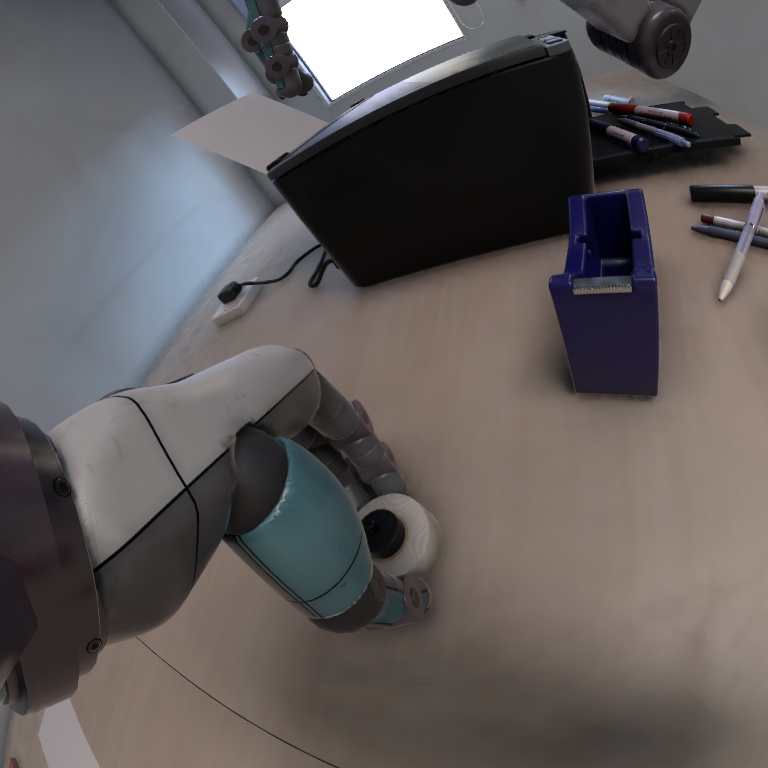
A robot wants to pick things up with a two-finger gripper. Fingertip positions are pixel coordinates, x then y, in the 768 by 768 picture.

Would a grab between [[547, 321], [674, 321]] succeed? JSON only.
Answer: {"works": true}

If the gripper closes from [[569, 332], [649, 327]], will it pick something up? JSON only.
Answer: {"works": false, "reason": "too_narrow"}

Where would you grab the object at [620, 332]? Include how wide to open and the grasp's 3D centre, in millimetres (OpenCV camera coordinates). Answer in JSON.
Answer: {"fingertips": [[528, 333], [693, 327]], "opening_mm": 86, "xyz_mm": [108, -26, 163]}

